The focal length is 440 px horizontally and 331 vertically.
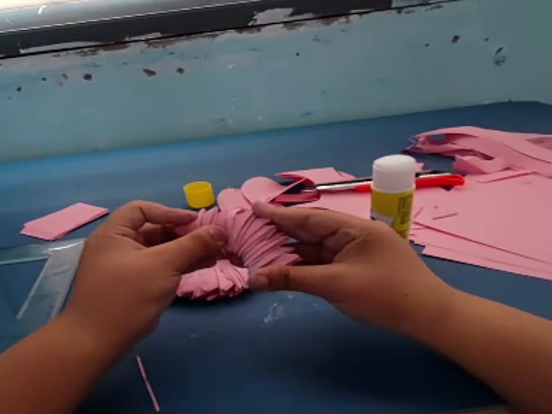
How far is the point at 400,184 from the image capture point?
1.058ft

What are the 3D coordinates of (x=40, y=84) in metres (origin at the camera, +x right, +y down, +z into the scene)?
(-0.383, -0.263, 0.681)

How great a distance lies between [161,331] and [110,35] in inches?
23.81

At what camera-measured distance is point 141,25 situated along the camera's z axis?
651mm

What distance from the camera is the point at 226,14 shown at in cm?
66.8

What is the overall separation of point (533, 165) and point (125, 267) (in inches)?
18.15

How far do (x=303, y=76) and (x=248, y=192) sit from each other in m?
0.38

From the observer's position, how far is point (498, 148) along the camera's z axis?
21.26 inches

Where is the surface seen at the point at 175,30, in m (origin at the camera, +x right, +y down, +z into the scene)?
(-0.156, -0.359, 0.668)

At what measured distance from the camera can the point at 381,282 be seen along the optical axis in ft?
0.78

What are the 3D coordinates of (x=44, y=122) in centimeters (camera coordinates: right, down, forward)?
(-39.9, -19.2, 72.4)

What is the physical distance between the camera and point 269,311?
0.32 m

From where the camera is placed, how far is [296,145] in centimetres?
77.0

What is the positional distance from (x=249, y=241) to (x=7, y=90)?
0.64 meters

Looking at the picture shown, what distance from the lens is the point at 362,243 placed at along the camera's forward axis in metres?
0.25

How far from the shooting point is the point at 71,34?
64.2 cm
